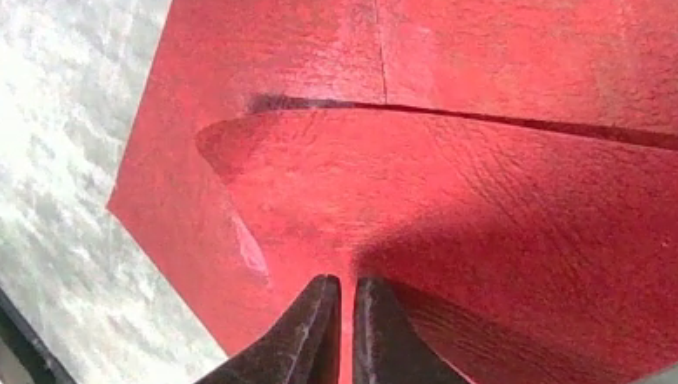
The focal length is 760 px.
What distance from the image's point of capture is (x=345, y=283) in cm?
15.7

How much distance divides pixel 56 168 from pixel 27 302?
0.136 metres

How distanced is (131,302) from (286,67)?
0.147 meters

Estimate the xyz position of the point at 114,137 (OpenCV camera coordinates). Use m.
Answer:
(-0.063, -0.015, 0.215)

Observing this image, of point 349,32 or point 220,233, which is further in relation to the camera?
point 220,233

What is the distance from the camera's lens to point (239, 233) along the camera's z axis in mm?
183

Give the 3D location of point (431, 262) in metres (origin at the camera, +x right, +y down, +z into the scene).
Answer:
(0.017, 0.013, 0.135)

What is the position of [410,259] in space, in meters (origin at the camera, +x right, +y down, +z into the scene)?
(0.013, 0.012, 0.139)

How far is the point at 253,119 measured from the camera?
0.518 feet

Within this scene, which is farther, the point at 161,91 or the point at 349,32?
the point at 161,91

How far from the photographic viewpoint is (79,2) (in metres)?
0.198

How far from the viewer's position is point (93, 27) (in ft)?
0.647

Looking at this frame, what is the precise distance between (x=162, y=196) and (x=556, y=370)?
12.0 cm

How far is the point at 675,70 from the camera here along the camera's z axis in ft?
0.290

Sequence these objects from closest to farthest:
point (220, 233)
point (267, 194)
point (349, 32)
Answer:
1. point (349, 32)
2. point (267, 194)
3. point (220, 233)

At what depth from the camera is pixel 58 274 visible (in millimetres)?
312

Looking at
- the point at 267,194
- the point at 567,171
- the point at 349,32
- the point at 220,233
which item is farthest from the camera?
the point at 220,233

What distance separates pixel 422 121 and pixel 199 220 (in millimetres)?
91

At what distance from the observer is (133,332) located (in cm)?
27.4

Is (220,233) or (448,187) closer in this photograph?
(448,187)

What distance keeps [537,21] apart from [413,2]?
0.022 metres

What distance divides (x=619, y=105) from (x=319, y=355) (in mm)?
53

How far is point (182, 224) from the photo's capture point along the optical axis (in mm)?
204
